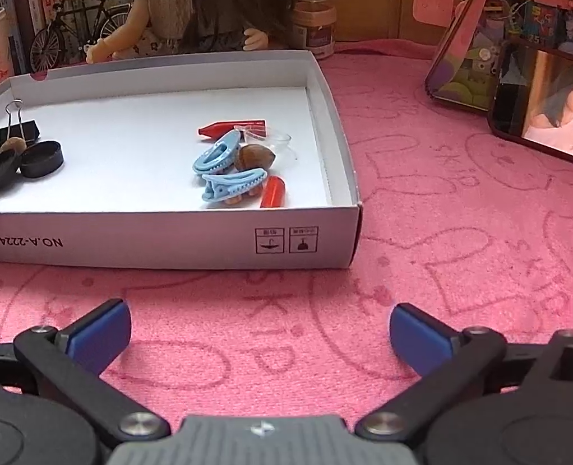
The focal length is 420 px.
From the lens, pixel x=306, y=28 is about 40 centimetres away.
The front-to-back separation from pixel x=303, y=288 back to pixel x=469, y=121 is 13 centimetres.
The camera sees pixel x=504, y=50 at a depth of 27 centimetres.
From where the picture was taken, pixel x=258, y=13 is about 34 centimetres away.
